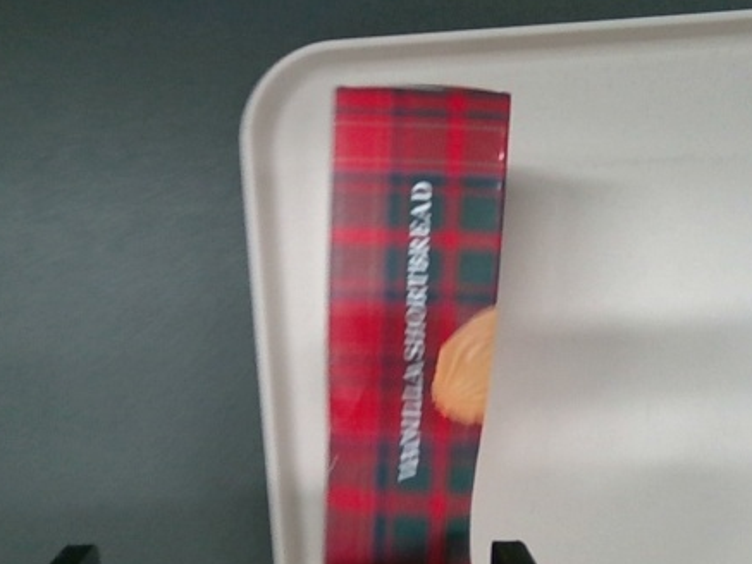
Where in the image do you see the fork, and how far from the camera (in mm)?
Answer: The camera can't see the fork from here.
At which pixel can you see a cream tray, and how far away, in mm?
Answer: (680, 257), 254 mm
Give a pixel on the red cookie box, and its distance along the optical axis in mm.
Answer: (412, 343), 154 mm
